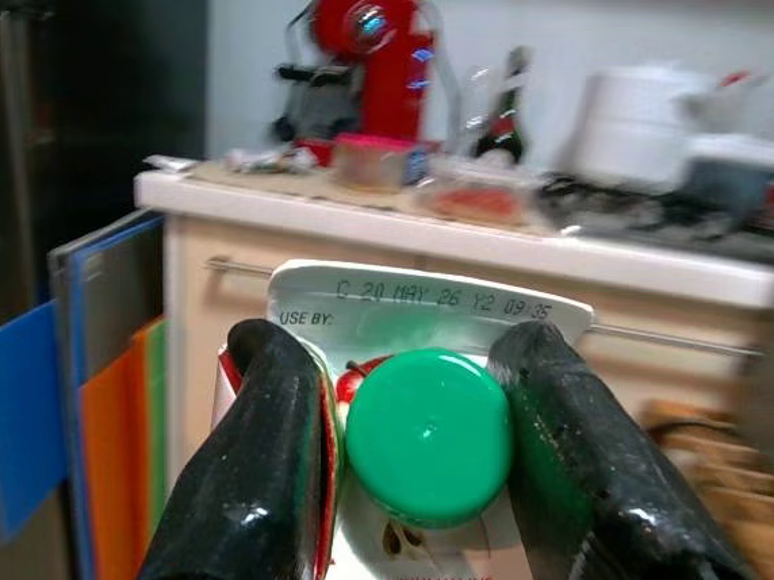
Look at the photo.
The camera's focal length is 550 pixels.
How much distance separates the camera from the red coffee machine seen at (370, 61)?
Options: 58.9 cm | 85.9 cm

85.9 cm

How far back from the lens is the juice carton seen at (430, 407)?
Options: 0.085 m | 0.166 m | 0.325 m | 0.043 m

0.085 m

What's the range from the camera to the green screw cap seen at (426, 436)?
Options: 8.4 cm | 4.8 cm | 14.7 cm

8.4 cm

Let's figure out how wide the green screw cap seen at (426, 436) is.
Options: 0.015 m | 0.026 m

0.026 m

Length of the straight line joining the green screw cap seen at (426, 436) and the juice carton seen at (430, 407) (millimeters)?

4 mm.

